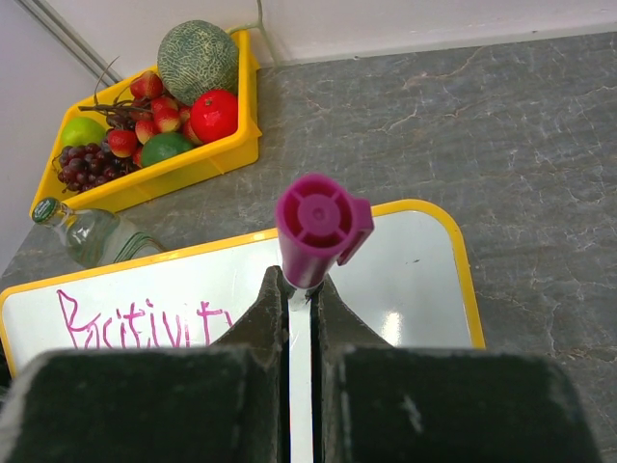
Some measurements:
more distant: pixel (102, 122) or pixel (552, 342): Pixel (102, 122).
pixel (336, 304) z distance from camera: 10.6 centimeters.
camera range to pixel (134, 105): 56.0 centimeters.
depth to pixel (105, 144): 56.8 centimeters.
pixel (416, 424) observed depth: 3.5 centimeters.
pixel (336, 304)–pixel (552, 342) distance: 26.9 centimeters.
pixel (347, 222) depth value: 6.0 centimeters.
